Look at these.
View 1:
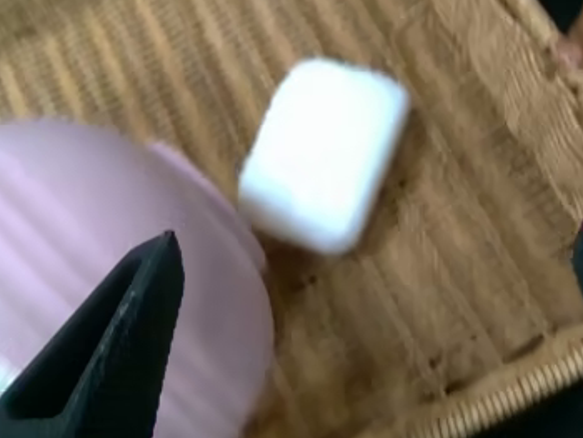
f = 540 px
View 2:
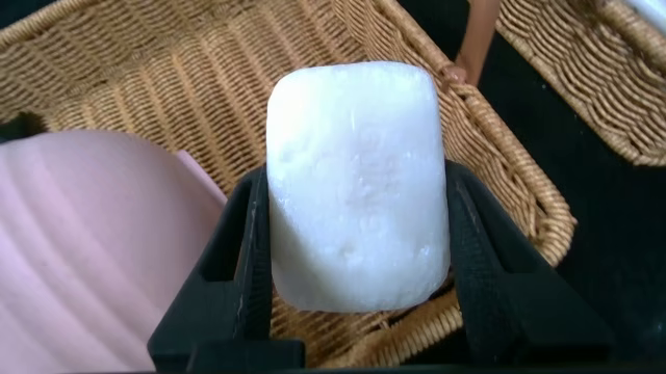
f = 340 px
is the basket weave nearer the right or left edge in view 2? Left
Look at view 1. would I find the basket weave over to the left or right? Right
